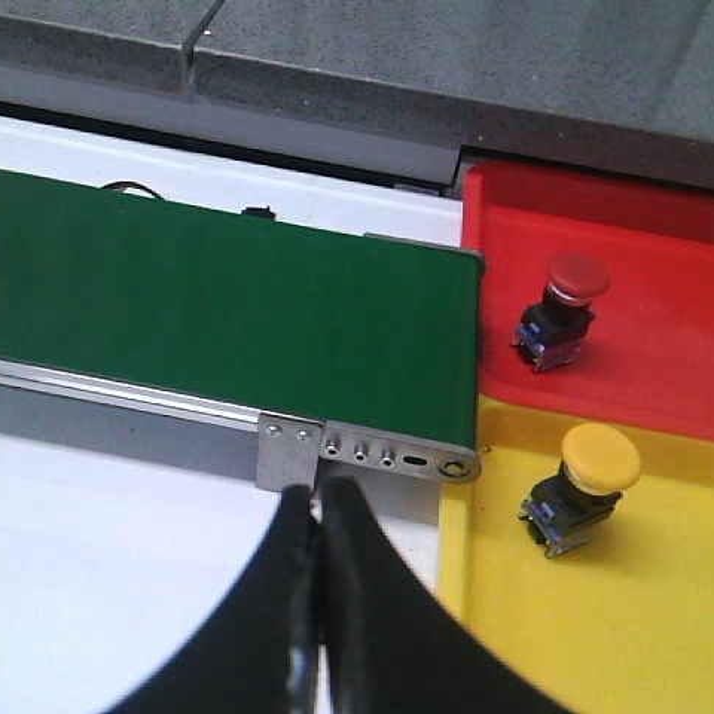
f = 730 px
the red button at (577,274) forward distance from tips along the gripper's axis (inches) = 13
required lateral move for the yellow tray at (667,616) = right
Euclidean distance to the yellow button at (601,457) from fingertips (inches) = 11
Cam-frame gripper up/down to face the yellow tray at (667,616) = down
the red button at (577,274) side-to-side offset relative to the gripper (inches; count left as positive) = -6
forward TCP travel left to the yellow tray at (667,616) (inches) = 8
